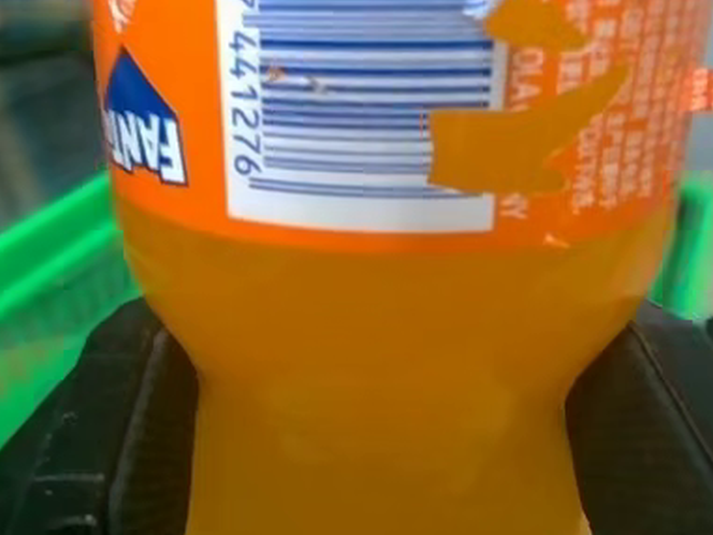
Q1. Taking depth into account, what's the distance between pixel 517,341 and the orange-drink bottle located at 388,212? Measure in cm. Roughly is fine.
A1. Roughly 2cm.

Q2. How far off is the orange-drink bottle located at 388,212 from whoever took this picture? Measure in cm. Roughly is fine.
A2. Roughly 6cm.

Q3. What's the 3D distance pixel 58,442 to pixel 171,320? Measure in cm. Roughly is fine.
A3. Roughly 2cm.

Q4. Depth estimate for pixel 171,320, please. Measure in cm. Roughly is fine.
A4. Roughly 8cm.

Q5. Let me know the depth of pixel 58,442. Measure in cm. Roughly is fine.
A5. Roughly 7cm.

